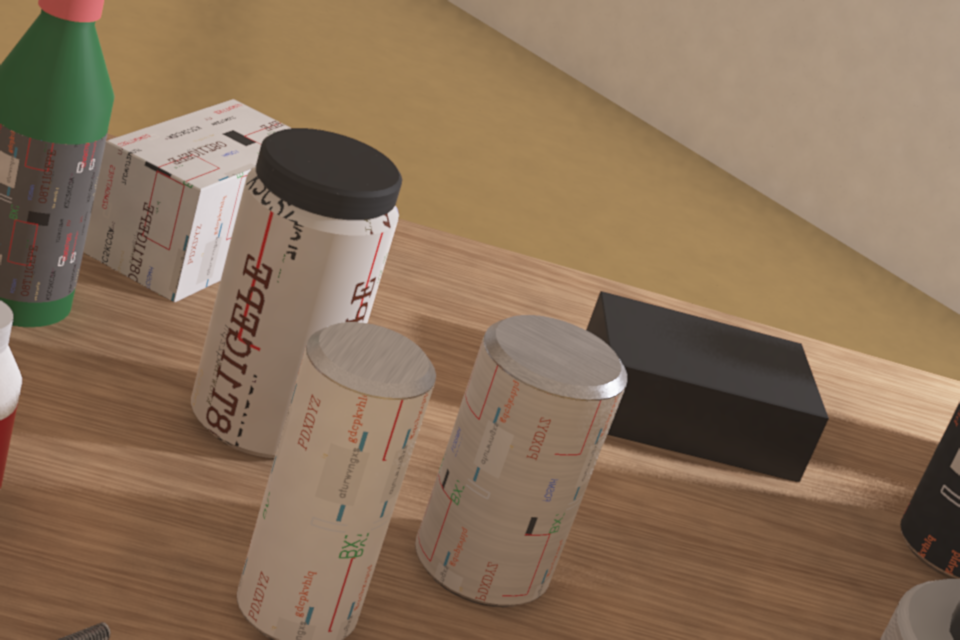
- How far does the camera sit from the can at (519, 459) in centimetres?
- approximately 73.8 centimeters
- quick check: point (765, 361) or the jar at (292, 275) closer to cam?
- the jar at (292, 275)
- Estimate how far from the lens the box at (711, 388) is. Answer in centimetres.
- approximately 93.4 centimeters
